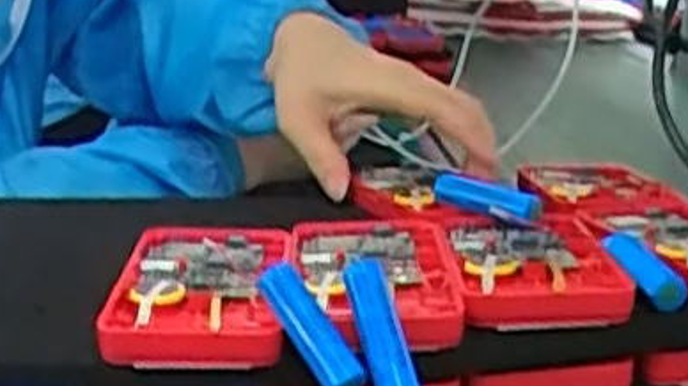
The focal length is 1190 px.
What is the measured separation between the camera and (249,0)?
2.377ft

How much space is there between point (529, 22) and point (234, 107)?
3.939ft

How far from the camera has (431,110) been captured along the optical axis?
62.4cm

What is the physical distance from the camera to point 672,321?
16.99 inches

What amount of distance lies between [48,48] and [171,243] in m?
0.48

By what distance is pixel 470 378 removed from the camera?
42.0 cm

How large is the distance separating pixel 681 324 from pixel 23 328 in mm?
237

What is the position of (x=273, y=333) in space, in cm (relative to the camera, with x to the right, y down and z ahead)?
(-2.3, 4.7, 39.8)

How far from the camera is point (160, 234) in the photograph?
0.50 metres

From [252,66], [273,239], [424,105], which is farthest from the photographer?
[252,66]

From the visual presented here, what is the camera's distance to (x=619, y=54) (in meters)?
2.05

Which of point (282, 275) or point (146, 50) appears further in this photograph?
point (146, 50)

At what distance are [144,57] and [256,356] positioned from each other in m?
0.50

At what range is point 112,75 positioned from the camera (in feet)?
2.95

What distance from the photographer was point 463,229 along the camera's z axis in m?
0.53

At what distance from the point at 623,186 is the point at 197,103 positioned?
0.968ft

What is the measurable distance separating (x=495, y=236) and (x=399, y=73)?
0.460ft

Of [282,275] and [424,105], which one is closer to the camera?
[282,275]

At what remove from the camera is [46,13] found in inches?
36.45

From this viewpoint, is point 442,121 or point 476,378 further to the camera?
point 442,121

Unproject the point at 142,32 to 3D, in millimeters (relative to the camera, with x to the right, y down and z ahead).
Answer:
(-144, -115, 860)

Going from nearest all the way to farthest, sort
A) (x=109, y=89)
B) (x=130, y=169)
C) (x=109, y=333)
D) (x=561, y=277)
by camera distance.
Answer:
(x=109, y=333), (x=561, y=277), (x=130, y=169), (x=109, y=89)

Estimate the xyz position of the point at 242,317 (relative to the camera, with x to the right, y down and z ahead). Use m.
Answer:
(-0.037, 0.046, 0.436)
